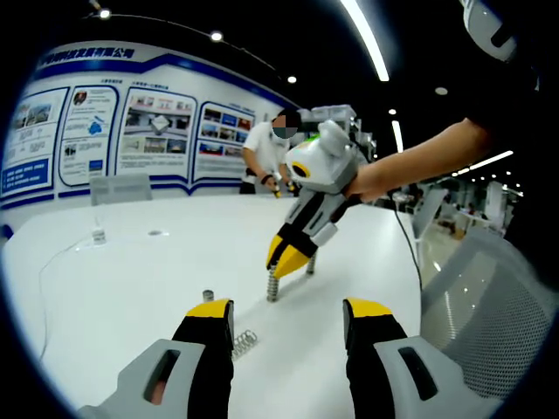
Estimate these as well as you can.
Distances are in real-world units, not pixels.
Between pixel [156, 304] and pixel [211, 68], the distance is 2.8 metres.
Going straight from pixel [405, 311] to pixel [155, 154] covers 2.3 metres.
The distance from the camera to pixel [132, 157] is 1.4 metres.
Pixel [137, 149] is at a depth of 1.4 metres.
Between pixel [211, 68] and pixel [405, 311], the one that comes first in depth is pixel [405, 311].
Relative to the camera, pixel [182, 105] sits at a depth of 1.7 metres.
